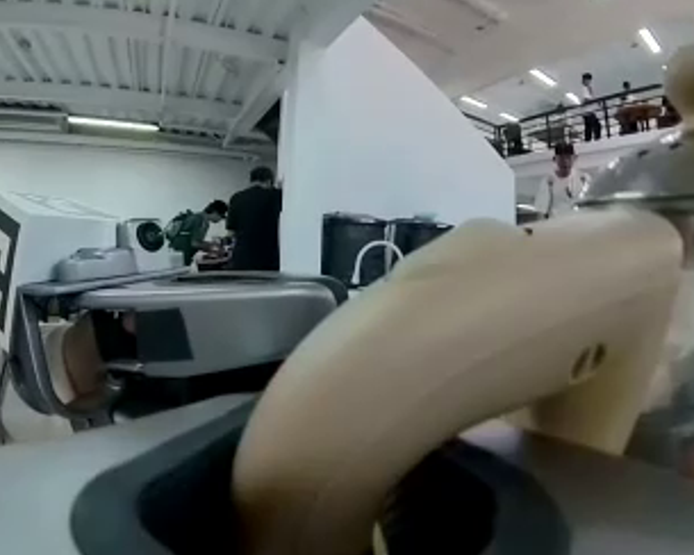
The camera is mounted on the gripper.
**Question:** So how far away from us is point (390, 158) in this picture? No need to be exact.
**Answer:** roughly 341 cm

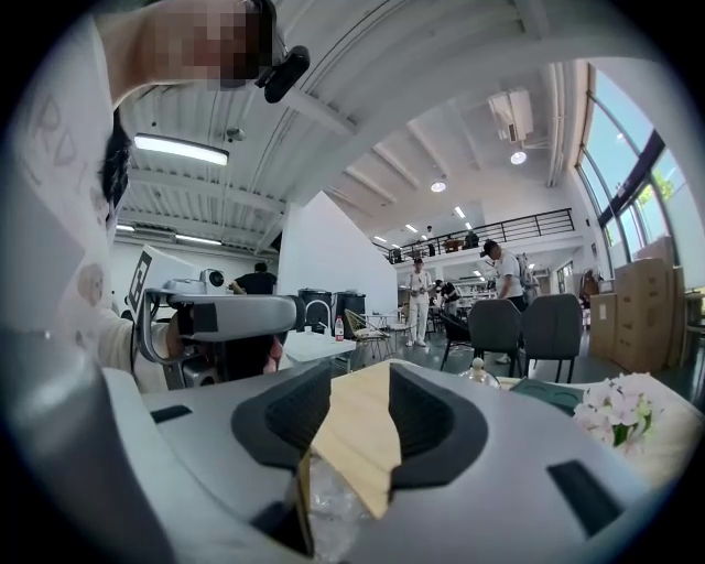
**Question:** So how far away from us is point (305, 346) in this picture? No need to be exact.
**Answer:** roughly 111 cm

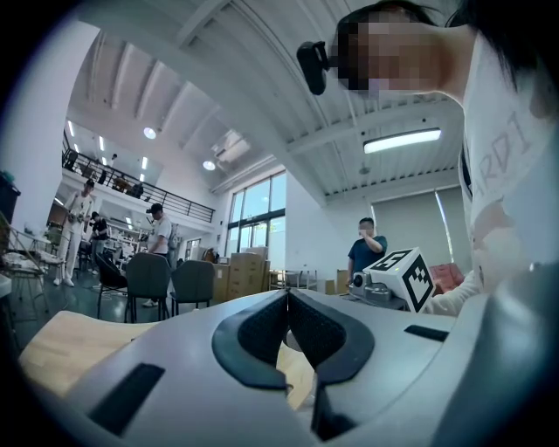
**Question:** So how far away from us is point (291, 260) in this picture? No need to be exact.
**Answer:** roughly 378 cm

